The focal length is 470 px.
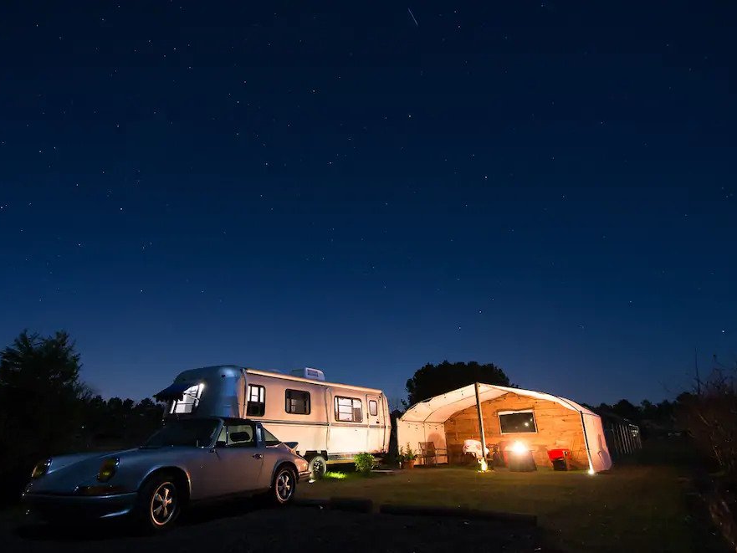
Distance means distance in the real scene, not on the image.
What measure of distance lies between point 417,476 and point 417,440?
5.24m

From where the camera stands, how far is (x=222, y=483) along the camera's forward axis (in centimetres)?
746

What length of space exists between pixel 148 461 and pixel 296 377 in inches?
308

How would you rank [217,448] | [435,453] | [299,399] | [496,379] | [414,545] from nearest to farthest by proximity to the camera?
[414,545] < [217,448] < [299,399] < [435,453] < [496,379]

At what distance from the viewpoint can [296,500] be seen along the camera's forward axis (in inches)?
355

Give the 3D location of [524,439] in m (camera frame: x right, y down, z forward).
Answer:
(7.03, 7.37, 20.93)

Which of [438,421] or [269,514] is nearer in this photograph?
[269,514]

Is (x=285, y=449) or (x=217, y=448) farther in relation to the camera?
(x=285, y=449)

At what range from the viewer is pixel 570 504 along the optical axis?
9026 millimetres

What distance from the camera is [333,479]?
14430mm

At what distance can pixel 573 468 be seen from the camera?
63.1 feet

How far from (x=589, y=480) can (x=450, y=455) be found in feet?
32.3

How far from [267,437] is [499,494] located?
5.43 m

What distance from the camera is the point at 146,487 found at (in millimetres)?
6194

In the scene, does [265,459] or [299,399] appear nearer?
[265,459]

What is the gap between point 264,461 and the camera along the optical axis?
8434 mm

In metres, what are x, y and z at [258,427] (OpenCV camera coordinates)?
(-2.11, 2.91, 8.88)

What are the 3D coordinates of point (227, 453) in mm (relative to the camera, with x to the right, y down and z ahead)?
(-2351, 2950, 7726)

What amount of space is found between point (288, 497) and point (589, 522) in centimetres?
526

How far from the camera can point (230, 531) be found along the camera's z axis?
646 centimetres

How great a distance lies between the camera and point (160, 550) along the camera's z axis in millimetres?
5397

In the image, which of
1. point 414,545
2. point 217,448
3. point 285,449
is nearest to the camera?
point 414,545

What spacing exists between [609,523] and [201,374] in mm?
9940
